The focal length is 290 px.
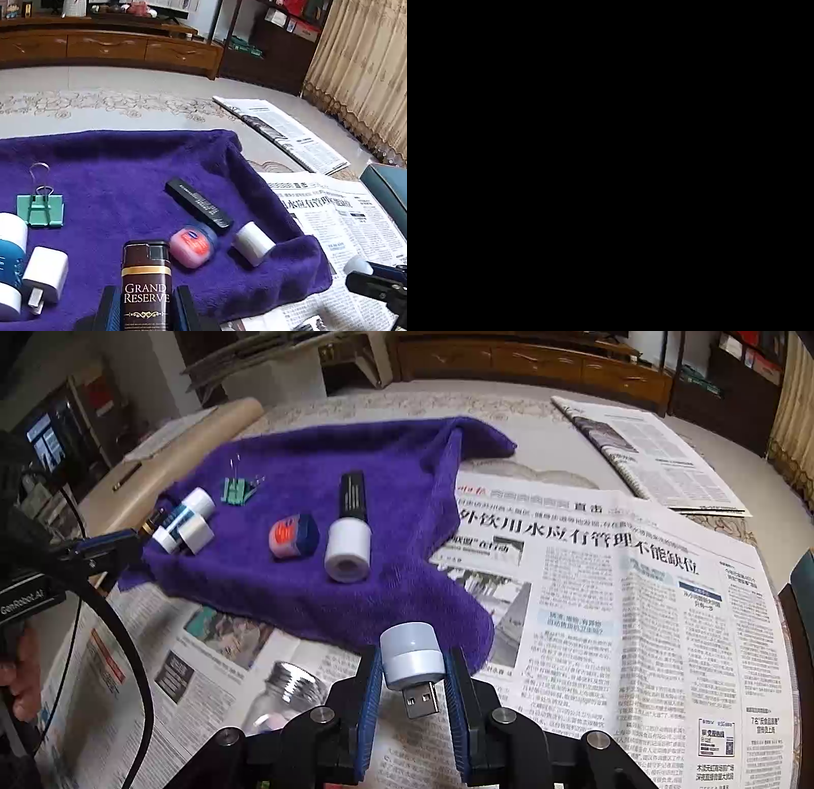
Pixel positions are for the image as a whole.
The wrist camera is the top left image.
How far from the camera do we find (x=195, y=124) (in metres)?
0.466

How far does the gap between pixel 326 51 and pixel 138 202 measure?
2864 millimetres

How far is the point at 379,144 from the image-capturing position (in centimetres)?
213.3

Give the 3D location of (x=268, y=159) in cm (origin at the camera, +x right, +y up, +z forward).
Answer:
(10.4, 1.2, 44.8)

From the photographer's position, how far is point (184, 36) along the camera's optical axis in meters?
2.104

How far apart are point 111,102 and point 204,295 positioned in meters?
0.374

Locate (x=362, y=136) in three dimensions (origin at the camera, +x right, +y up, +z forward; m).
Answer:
(1.455, 0.328, 2.302)

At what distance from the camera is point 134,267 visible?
0.114 meters

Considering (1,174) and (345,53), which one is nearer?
(1,174)

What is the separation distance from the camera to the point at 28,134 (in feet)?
1.060

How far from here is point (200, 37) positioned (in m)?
2.308

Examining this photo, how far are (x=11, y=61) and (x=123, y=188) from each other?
6.237 ft

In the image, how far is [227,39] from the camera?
88.64 inches

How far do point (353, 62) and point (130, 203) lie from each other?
270.8cm

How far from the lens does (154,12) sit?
184.4 centimetres

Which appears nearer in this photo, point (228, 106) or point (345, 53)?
point (228, 106)
